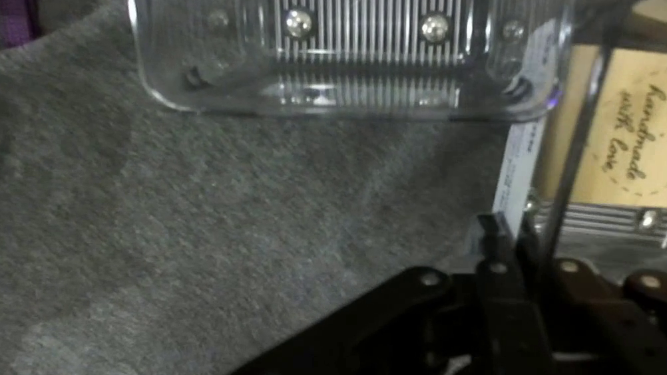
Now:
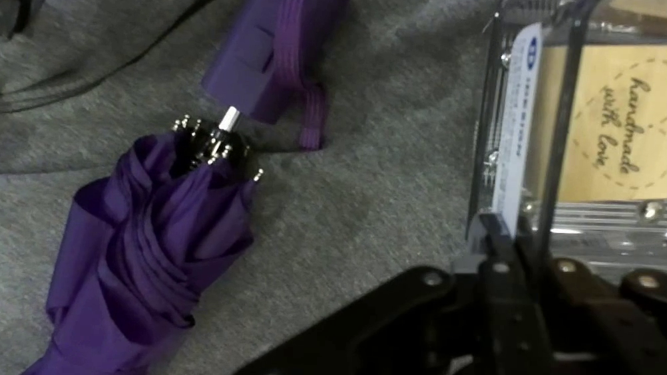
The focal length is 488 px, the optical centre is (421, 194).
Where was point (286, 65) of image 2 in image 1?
out of view
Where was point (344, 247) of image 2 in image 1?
[112, 186]
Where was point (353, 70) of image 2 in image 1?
out of view
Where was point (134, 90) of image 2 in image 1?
out of view
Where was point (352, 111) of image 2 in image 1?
out of view
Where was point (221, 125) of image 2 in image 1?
out of view
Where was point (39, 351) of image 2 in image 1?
out of view
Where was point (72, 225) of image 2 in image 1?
out of view
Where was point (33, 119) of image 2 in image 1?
out of view
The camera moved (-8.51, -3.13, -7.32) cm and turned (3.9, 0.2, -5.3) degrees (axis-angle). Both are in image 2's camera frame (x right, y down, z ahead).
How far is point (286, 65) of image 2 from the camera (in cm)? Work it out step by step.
In image 1: out of view, so can't triangulate
Estimated depth ≈ 20.1 cm
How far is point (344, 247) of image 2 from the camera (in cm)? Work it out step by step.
In image 1: (112, 186)
Lens distortion: small
Corrected for the turn = (112, 186) rotated by (-3.9, -0.2, 5.3) degrees = (110, 191)
Disparity in x = 110 - 344 = -234 px
Pixels from centre = 110 - 421 = -311 px
Depth = (focal length × move right - pixels from centre × move ahead) / disparity = (488 × (-8.51) - (-311) × (-7.32)) / (-234) = (-4152.88 - 2276.52) / (-234) = -6429.4 / (-234) = 27.5 cm
